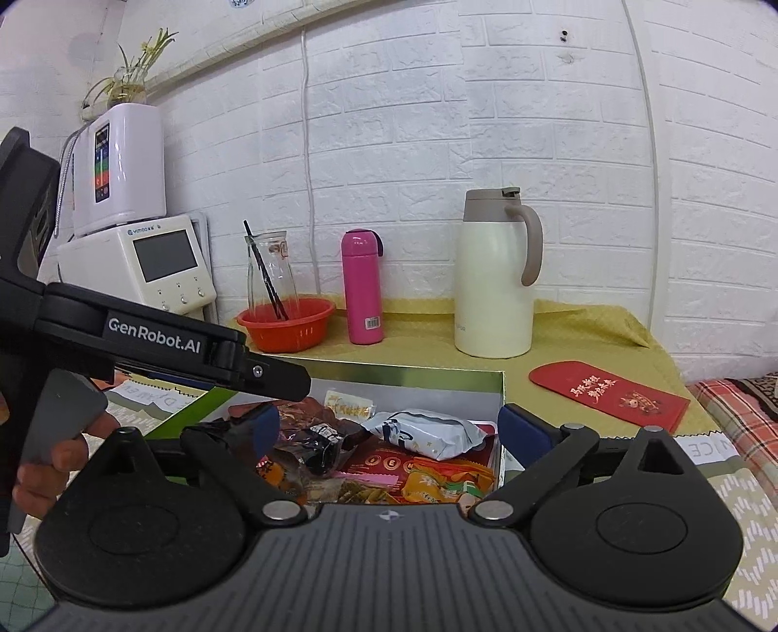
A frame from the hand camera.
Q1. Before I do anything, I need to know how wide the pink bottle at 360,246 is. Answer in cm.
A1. 6.1 centimetres

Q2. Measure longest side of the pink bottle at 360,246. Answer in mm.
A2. 199 millimetres

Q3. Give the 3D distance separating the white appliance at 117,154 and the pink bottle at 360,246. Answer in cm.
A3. 58.2 centimetres

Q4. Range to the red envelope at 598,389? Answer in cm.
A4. 40.2 centimetres

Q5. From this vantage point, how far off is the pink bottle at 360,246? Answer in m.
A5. 0.598 metres

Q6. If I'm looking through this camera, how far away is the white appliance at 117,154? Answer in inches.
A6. 21.8 inches

